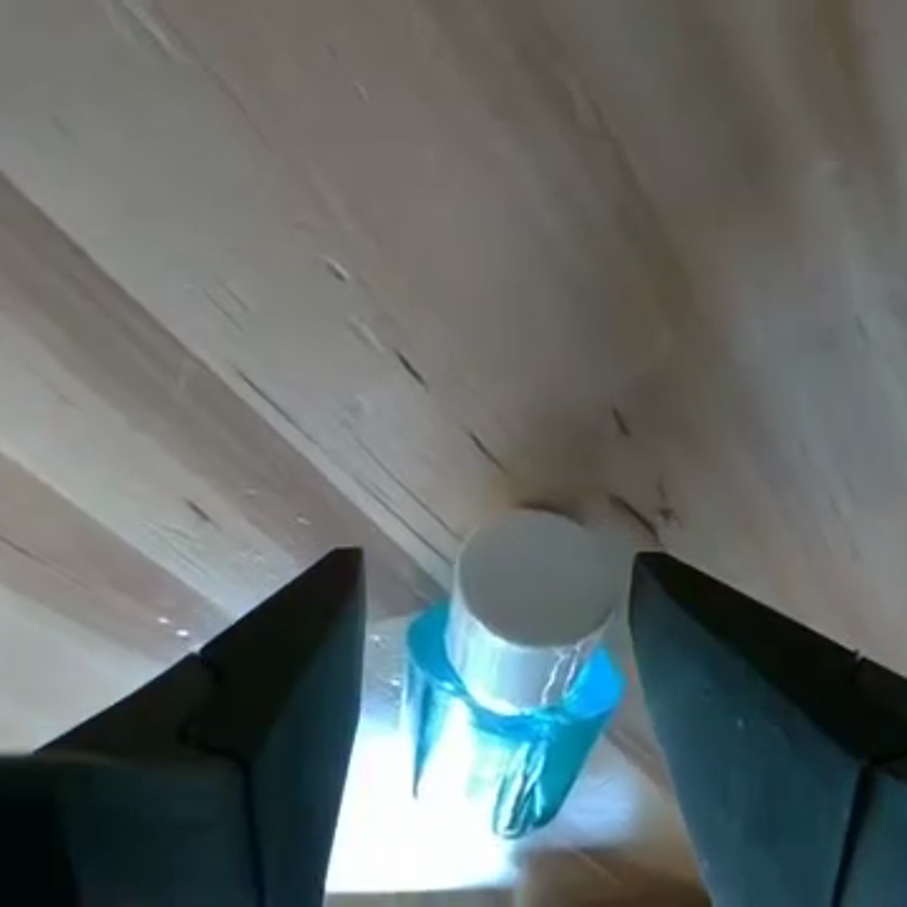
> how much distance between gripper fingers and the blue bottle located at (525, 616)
I'd put it at 1.1 centimetres.
